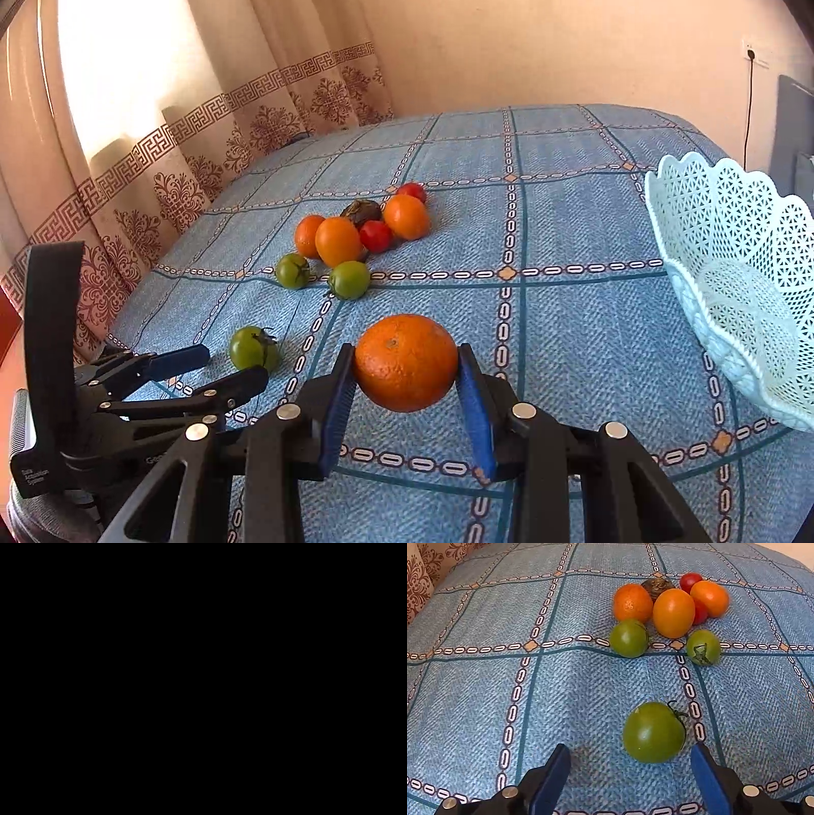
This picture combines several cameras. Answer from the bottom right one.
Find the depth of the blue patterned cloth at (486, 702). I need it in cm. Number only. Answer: 14.1
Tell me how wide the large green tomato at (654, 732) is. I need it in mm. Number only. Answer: 35
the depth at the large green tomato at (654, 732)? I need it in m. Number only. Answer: 0.111
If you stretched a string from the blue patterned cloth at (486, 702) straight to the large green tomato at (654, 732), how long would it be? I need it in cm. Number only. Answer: 12.2
